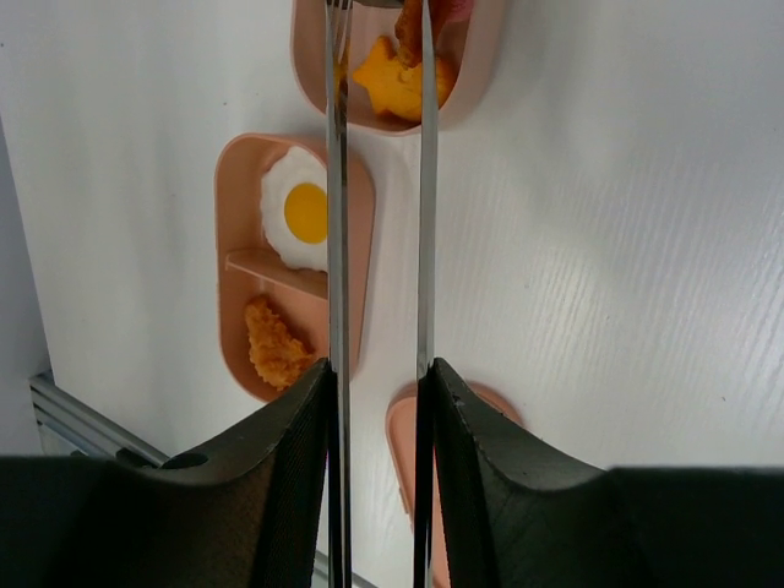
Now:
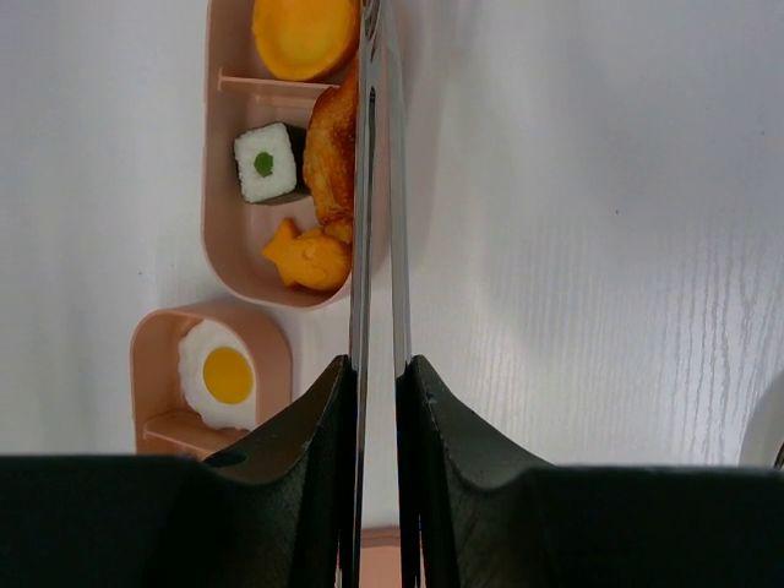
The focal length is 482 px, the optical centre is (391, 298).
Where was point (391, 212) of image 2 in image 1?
[505, 26]
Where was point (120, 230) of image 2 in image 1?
[206, 55]
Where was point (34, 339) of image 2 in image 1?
[126, 173]
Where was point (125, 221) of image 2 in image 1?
[211, 43]
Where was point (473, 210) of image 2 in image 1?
[607, 24]
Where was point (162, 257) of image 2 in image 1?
[247, 85]
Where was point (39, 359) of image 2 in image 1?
[131, 193]
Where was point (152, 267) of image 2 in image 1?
[237, 96]
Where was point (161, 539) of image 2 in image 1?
on the gripper
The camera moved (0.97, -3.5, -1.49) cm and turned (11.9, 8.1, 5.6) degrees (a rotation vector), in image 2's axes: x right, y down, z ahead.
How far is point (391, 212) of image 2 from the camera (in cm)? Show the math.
Same point in image 1: (505, 26)
Lens distortion: small
Without the rotation = (505, 26) rotated by (-11.9, -8.1, -5.6) degrees = (409, 144)
Parallax in y = 144 - 212 = -68 px
Pixels from centre = 144 - 298 = -154 px
Depth = (focal length · move down - pixels from centre · move ahead) / parallax = (482 · (-3.5) - (-154) · (-1.49)) / (-68) = (-1687 - 229.46) / (-68) = -1916.46 / (-68) = 28.2 cm
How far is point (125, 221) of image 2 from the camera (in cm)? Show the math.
Same point in image 1: (211, 43)
Lens distortion: small
Without the rotation = (211, 43) rotated by (-11.9, -8.1, -5.6) degrees = (127, 169)
Parallax in y = 169 - 221 = -52 px
Pixels from centre = 169 - 298 = -129 px
Depth = (focal length · move down - pixels from centre · move ahead) / parallax = (482 · (-3.5) - (-129) · (-1.49)) / (-52) = (-1687 - 192.21) / (-52) = -1879.21 / (-52) = 36.1 cm
